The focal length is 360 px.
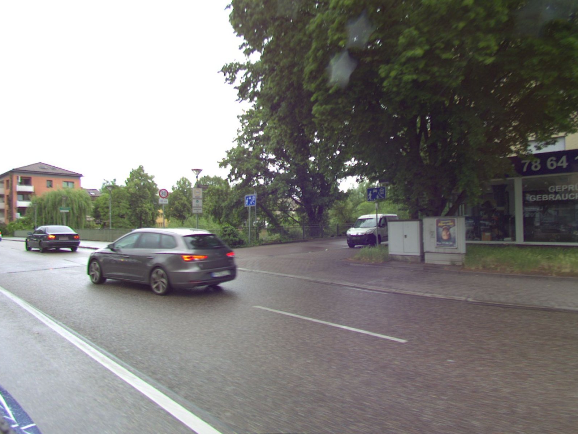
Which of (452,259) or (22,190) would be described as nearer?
(452,259)

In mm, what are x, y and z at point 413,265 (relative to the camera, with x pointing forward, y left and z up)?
(11450, -3929, -1487)

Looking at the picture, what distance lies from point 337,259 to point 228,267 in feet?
23.5

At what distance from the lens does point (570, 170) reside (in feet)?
49.3

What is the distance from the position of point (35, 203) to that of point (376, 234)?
57914mm

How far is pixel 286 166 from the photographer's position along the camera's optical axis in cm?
2985

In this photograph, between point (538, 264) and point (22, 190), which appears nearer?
point (538, 264)

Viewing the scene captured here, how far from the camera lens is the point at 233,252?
735cm

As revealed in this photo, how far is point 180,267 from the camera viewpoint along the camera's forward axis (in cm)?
722

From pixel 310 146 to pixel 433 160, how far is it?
445cm

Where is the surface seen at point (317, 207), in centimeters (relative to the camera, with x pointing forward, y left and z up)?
(2992, -236, 76)

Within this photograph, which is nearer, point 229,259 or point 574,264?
point 229,259

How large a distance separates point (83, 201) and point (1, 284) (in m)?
57.8

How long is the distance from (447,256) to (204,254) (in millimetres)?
7718

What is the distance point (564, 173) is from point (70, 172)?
8093 cm

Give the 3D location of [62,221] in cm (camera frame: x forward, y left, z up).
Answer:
(5730, 3630, -63)

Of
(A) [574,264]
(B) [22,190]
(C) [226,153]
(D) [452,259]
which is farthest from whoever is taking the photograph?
(B) [22,190]

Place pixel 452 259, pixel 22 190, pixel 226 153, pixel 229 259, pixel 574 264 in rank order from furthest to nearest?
pixel 22 190 > pixel 226 153 > pixel 452 259 > pixel 574 264 > pixel 229 259

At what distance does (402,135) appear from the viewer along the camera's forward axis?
39.6ft

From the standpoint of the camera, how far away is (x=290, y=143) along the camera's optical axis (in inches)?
525

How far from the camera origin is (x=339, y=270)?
1154 centimetres

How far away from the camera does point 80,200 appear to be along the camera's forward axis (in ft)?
190

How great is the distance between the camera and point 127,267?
823 centimetres
